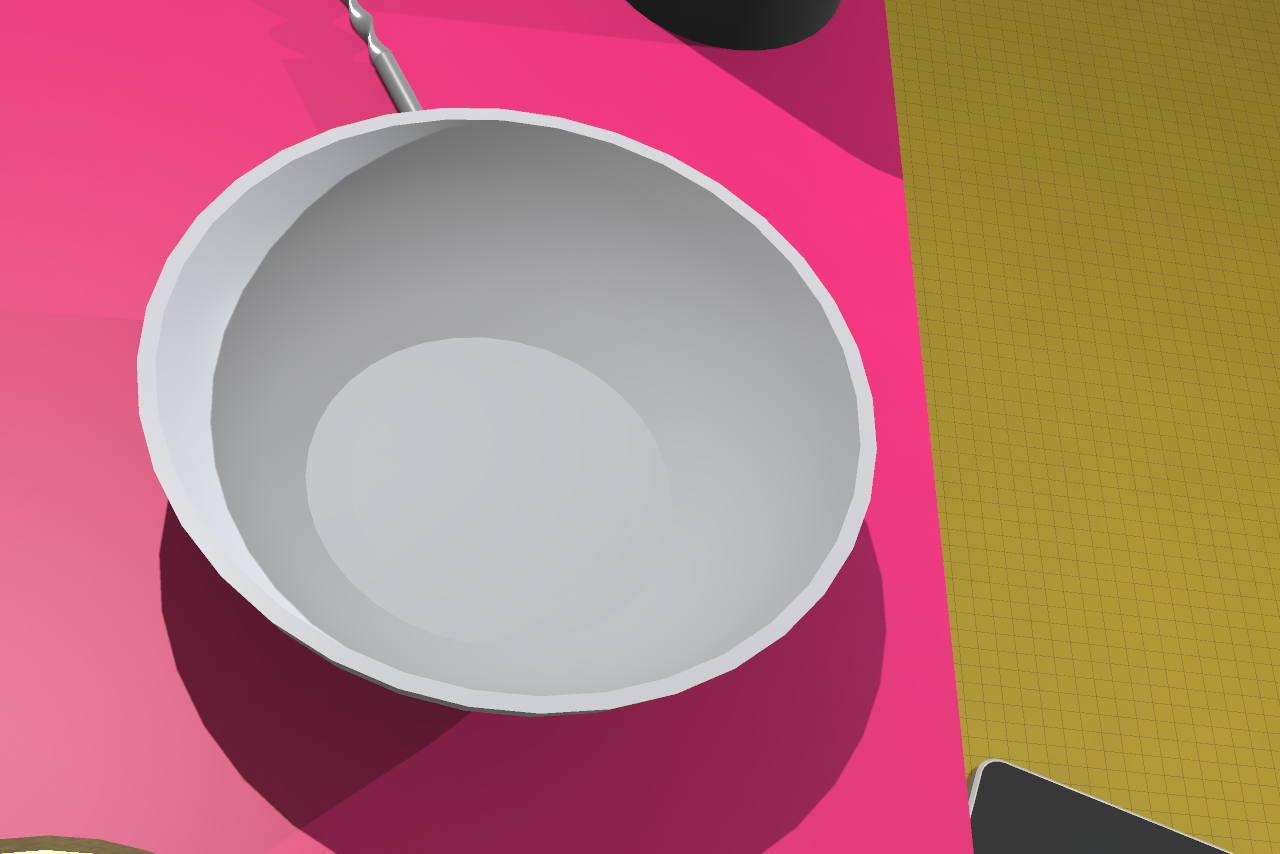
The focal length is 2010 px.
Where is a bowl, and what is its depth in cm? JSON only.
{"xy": [506, 411], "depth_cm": 38.4}
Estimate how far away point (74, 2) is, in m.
0.43
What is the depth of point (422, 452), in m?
0.38
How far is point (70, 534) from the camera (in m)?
0.35
